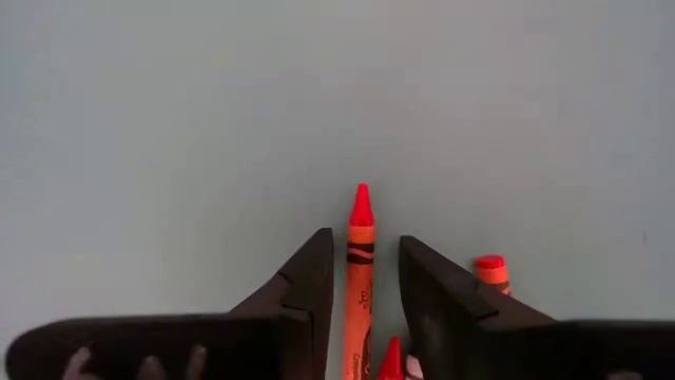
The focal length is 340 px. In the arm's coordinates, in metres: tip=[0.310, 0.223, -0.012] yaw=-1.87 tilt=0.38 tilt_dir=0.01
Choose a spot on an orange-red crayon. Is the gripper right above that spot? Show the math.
Orange-red crayon: pixel (360, 277)
Going straight down, the gripper lands at: (375, 250)
Error right in the picture ≈ -0.004 m
Error up in the picture ≈ -0.005 m
Picture right, in the arm's axes = (cos(yaw), sin(yaw)) = (cos(-1.87), sin(-1.87)) = (-0.295, -0.956)
Picture up, in the arm's axes = (-sin(yaw), cos(yaw)) = (0.956, -0.295)
Move = error right * picture right + error up * picture up = -0.004 * (-0.295, -0.956) + (-0.005) * (0.956, -0.295) = (-0.004, 0.005) m
Target = tip + move = (0.310, 0.223) + (-0.004, 0.005) = (0.306, 0.228) m
Length of the move = sqrt((-0.004)^2 + 0.005^2) = 0.006 m
Lined up (within 0.02 m)? 0.006 < 0.02, so yes
